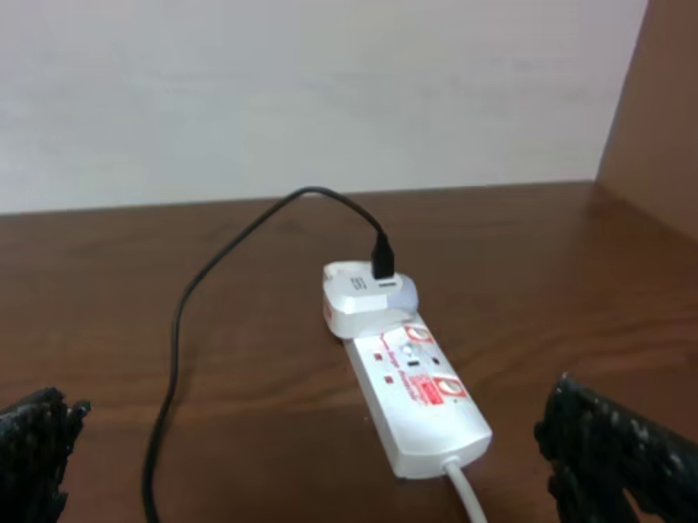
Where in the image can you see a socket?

419,395

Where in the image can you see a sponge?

Not visible.

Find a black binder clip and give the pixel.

No black binder clip visible.

